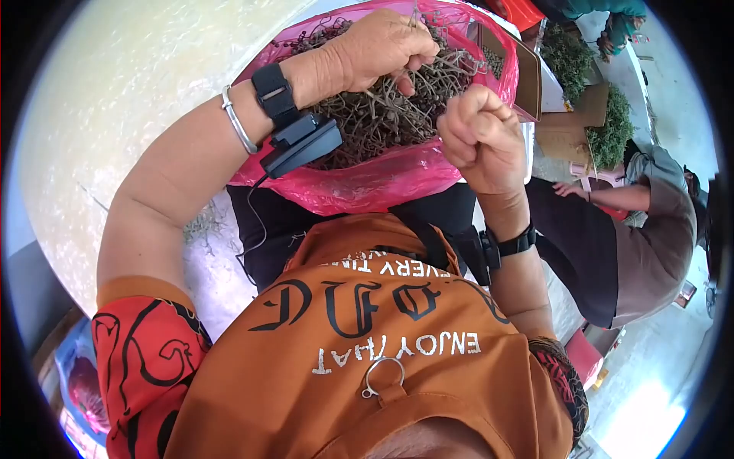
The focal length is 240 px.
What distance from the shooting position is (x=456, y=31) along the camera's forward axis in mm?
229

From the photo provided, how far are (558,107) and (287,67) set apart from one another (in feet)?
4.322

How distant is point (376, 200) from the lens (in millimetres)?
269

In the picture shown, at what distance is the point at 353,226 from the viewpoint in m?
0.348

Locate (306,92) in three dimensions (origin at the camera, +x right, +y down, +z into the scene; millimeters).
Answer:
(-46, -109, 155)

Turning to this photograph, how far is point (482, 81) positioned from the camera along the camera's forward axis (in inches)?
9.95

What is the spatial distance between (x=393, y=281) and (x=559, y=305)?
2514 mm

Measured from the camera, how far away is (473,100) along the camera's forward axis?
15.0 cm

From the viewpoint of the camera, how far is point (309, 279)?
0.621ft

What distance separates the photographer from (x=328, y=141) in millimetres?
184

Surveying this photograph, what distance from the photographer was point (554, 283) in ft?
5.059

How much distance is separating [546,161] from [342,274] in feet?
5.065

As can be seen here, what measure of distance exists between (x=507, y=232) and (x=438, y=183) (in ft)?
0.326

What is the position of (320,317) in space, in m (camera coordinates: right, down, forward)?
(-0.032, 0.060, 0.156)

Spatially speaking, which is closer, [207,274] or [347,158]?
[347,158]

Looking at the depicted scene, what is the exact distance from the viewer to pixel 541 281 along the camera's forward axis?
0.769 feet

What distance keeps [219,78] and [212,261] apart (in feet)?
3.020

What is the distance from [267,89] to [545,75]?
4.085ft

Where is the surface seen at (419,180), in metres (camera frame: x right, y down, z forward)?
(0.063, -0.062, 0.266)
